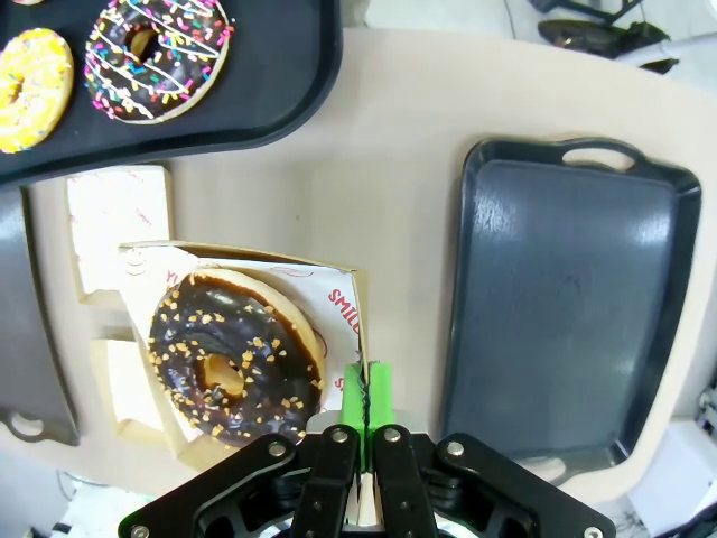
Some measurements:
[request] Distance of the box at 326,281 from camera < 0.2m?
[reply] Yes
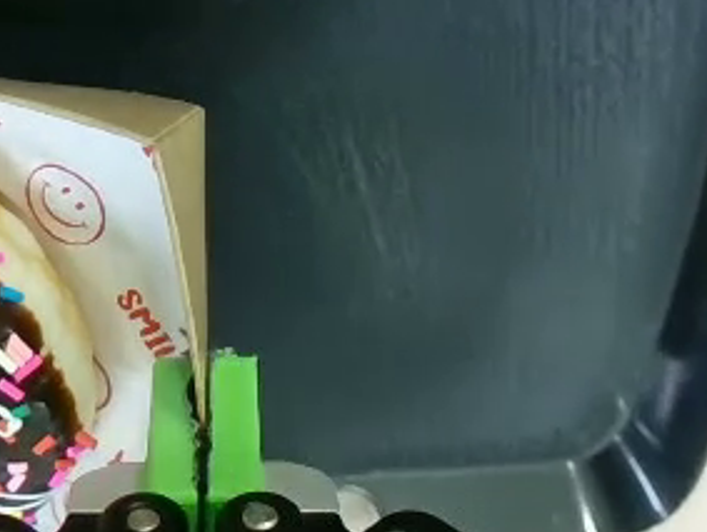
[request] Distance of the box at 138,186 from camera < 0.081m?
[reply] No
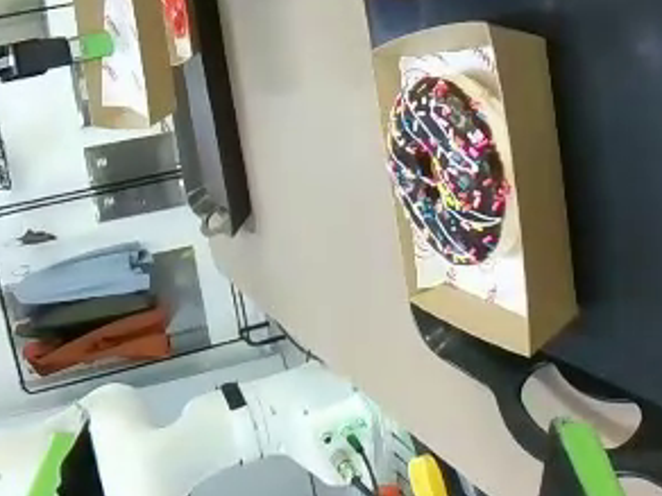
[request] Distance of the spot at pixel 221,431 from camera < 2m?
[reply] Yes
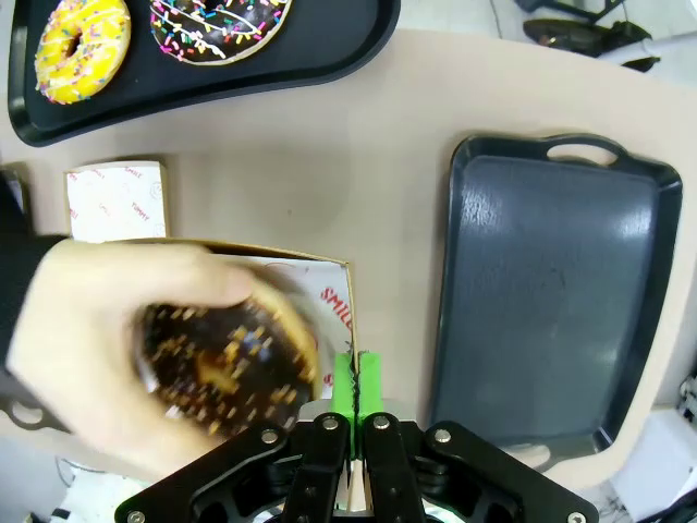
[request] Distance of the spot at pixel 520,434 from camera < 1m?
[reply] Yes
